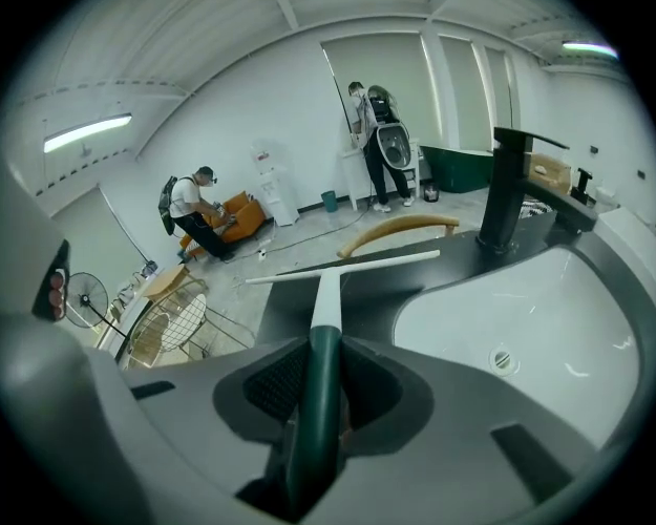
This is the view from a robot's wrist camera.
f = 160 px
### How far into the scene is the spot seen at column 409, row 282, counting from the camera? No need to be exact.
21 centimeters

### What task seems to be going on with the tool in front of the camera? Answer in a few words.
Cleaning around a sink with a squeegee

### Camera distance of pixel column 303, row 300? No need to be exact.
24 centimeters

### How far is pixel column 303, row 300 located from pixel column 343, row 122? No need to be exact.
252 centimeters

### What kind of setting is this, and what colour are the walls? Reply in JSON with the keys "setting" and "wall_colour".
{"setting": "large indoor room with household furniture and fixtures", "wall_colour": "white"}

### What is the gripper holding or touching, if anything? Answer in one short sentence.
It is holding a T-shaped tool with a dark green handle and a white head, which looks like a squeegee.

